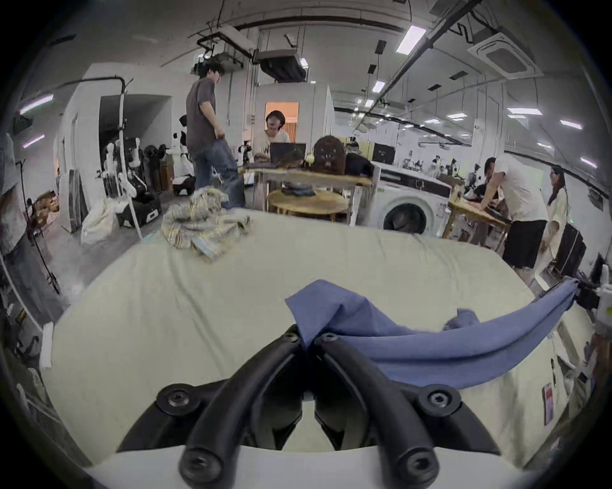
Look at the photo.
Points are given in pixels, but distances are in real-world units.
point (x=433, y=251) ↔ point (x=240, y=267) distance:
2.6 feet.
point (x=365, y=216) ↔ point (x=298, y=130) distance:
17.0 feet.
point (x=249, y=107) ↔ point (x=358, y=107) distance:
14.2 feet.
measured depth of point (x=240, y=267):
1.7 feet.
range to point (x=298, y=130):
16.6 feet.
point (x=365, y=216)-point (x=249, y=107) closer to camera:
Point (x=365, y=216).
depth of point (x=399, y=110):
18.3 feet.
